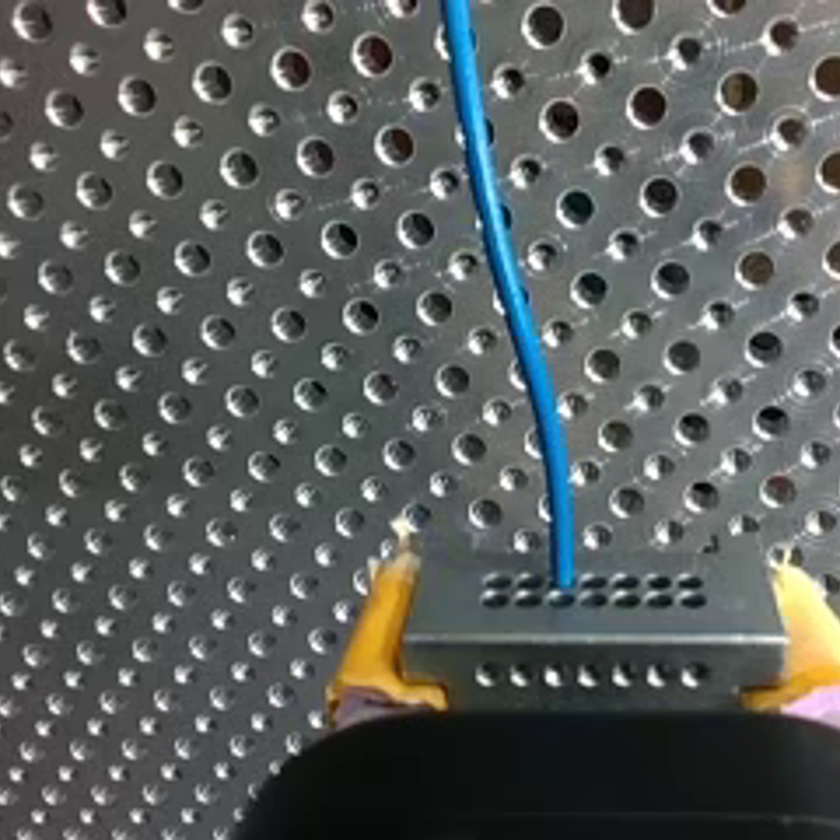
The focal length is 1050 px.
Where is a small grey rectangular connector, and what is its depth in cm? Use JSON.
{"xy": [659, 638], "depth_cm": 11.8}
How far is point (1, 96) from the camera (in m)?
0.26
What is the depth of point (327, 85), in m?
0.24
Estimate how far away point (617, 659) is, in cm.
12.0
